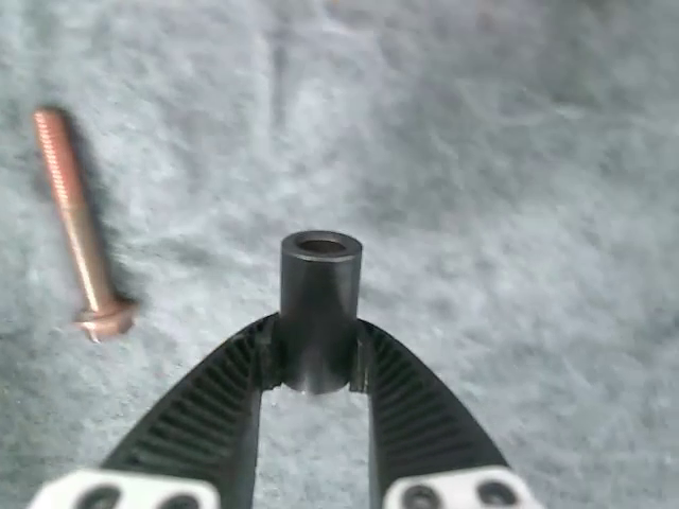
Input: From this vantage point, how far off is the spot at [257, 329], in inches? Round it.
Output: Around 5 in.
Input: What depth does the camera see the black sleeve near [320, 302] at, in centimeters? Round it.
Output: Around 11 cm.
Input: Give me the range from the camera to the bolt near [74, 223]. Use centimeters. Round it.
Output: Around 16 cm.
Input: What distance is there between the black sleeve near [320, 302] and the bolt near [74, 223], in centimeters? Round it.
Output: Around 10 cm.
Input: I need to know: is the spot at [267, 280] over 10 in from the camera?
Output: No.
